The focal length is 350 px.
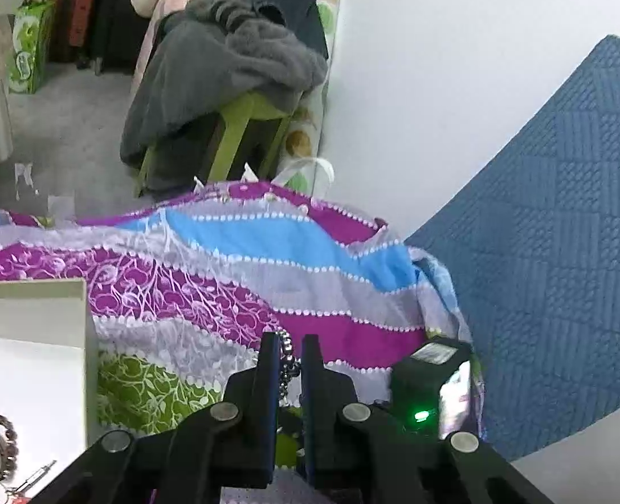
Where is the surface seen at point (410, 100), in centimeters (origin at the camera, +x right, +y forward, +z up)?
(19.8, 61.8, 29.2)

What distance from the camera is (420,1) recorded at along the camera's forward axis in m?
0.572

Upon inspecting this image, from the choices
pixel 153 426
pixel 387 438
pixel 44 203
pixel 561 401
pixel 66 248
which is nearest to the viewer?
pixel 387 438

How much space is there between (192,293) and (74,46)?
4.953 ft

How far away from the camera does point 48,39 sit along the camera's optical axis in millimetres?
912

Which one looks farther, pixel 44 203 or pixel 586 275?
pixel 44 203

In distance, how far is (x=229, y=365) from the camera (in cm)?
30.4

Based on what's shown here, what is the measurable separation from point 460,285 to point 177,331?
0.347m

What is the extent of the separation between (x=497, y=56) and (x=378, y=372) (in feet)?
1.625

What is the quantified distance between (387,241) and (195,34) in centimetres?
56.2

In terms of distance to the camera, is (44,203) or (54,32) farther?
(54,32)

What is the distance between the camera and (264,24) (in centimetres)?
60.7

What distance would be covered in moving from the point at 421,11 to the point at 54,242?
2.443 feet

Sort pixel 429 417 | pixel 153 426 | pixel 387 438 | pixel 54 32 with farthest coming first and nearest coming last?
1. pixel 54 32
2. pixel 153 426
3. pixel 429 417
4. pixel 387 438

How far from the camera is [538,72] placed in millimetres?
367

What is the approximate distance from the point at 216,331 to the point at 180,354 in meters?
0.045

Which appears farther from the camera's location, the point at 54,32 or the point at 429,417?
the point at 54,32

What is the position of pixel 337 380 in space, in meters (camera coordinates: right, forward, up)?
(0.008, 0.094, -0.036)

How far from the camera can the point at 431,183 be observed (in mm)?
570

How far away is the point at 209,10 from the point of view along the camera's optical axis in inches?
22.66

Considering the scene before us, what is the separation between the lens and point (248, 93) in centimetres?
61.3

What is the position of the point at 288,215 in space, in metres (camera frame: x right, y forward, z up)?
(-0.027, 0.431, 0.045)

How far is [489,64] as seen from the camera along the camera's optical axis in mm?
447
